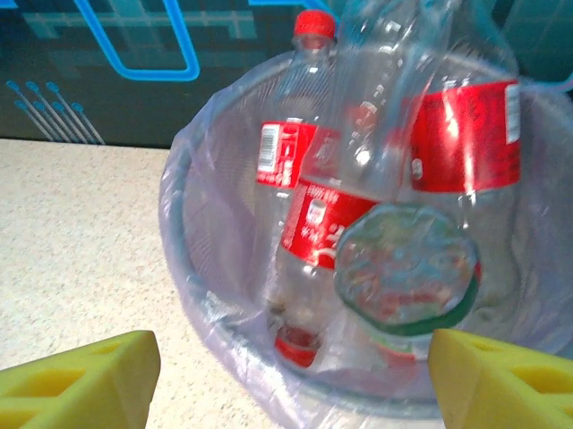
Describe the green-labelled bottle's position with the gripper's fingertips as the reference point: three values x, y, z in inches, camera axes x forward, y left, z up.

[2.0, -1.9, 0.4]

